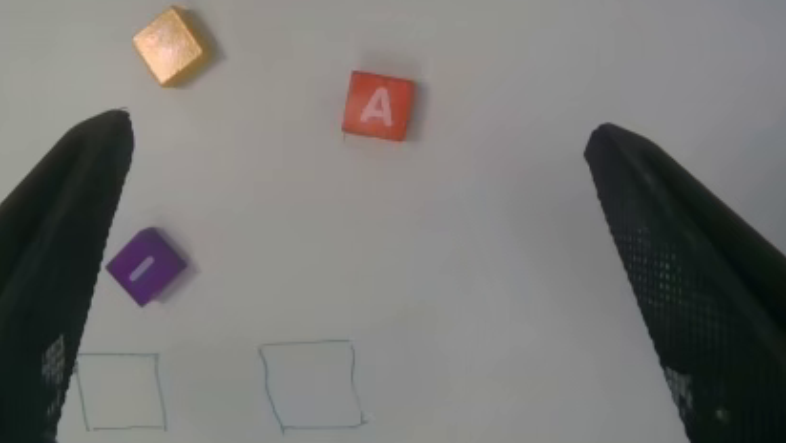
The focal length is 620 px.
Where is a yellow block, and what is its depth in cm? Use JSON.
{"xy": [168, 44], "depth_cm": 31.2}
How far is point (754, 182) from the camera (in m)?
0.286
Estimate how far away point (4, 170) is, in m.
0.351
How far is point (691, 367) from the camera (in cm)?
9.2
